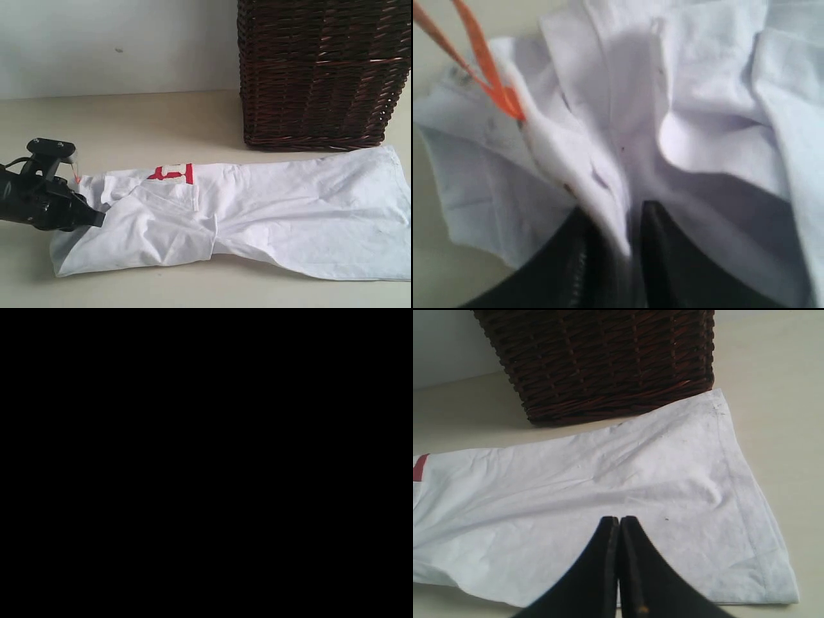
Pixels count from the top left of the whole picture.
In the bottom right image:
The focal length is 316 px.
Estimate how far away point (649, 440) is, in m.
0.41
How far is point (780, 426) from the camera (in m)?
0.38
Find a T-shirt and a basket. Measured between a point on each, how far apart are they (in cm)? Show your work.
T-shirt: pixel (606, 477), depth ≈ 36.8 cm
Basket: pixel (606, 355), depth ≈ 40.3 cm
Offset in the image plane ≈ 15.3 cm
Depth offset = 40.3 − 36.8 = 3.5 cm
Straight-line distance = √(offset in the image plane² + depth offset²) = √(15.3² + 3.5²) = 15.7 cm
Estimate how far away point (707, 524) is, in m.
0.29
